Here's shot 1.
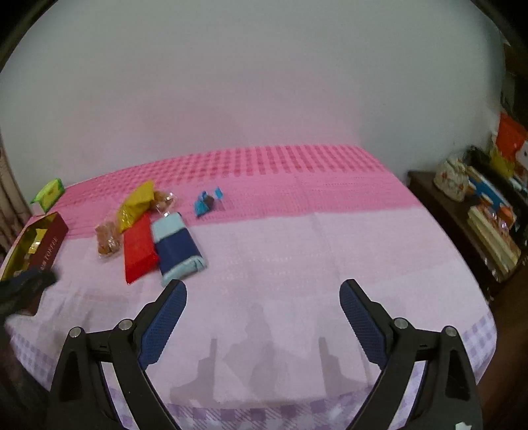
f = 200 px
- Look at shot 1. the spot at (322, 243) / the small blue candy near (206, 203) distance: 18.4 centimeters
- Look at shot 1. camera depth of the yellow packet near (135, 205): 29.5 centimeters
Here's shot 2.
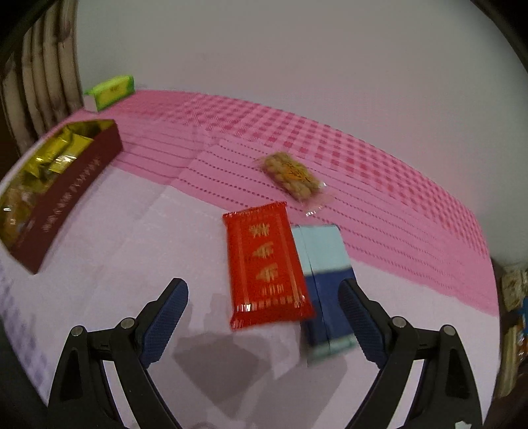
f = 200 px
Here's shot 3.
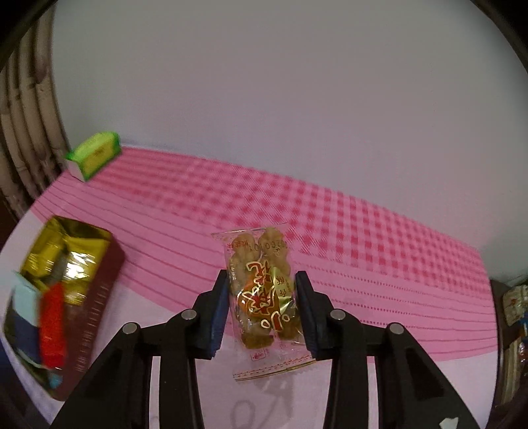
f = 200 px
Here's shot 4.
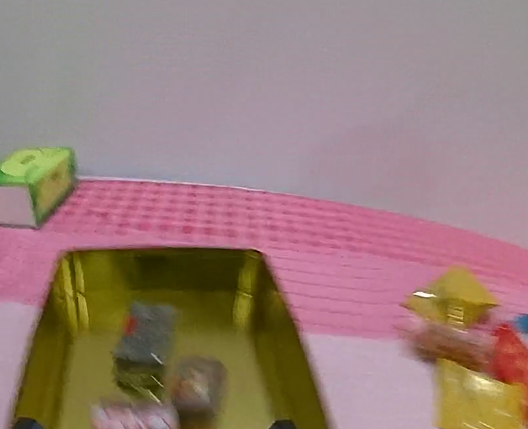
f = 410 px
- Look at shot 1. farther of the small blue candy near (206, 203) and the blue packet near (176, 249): The small blue candy
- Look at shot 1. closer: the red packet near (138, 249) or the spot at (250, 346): The spot at (250, 346)
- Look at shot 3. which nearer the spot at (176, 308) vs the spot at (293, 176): The spot at (176, 308)
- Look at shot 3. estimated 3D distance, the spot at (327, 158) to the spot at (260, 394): 36.5 centimeters
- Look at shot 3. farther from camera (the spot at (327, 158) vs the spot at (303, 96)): The spot at (327, 158)
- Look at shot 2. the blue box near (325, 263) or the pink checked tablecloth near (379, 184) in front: The blue box
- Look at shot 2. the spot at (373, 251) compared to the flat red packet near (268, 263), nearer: The flat red packet near (268, 263)
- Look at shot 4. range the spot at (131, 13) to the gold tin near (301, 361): 48.4 centimeters
